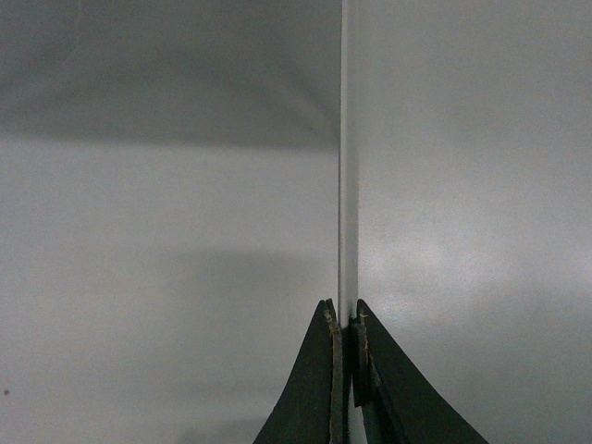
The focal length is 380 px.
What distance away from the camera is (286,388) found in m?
0.069

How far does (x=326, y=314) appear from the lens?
0.089m

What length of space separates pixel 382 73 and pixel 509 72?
6.5 centimetres

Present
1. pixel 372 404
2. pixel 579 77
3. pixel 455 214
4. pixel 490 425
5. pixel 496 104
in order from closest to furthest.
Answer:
pixel 372 404 < pixel 490 425 < pixel 455 214 < pixel 496 104 < pixel 579 77

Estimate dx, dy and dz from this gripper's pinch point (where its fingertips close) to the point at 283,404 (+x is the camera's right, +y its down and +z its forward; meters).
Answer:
(-0.012, 0.009, -0.035)

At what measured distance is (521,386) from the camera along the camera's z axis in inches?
4.47

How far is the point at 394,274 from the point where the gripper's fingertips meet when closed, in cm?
2.5

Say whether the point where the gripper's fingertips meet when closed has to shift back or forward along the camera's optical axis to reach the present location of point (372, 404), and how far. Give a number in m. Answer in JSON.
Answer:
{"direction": "back", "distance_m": 0.022}

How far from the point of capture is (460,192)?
13.3cm

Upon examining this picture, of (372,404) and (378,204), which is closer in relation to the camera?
(372,404)

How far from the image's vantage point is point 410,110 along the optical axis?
0.150 m

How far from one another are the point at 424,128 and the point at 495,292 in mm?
66

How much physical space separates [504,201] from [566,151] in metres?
0.069

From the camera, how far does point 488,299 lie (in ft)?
0.400

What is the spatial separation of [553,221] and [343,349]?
111 millimetres

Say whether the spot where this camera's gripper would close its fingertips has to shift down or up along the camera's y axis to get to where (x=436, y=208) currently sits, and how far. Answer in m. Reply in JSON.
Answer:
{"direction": "up", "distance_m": 0.030}

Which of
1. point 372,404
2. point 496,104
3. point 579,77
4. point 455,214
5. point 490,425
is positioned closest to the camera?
point 372,404

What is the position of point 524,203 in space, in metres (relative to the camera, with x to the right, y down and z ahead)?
(0.086, -0.010, 0.145)

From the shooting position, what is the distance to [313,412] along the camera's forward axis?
0.210 feet

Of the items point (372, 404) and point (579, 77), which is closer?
point (372, 404)

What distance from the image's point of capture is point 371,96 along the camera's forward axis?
6.28 inches

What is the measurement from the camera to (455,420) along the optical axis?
0.063 metres

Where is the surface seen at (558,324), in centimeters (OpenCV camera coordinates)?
(9.0, 3.4, 13.1)

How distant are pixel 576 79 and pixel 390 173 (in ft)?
0.529

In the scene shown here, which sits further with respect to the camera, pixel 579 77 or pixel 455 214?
pixel 579 77

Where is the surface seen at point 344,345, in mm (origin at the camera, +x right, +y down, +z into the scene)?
(11, 32, 103)

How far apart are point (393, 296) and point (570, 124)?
0.153 meters
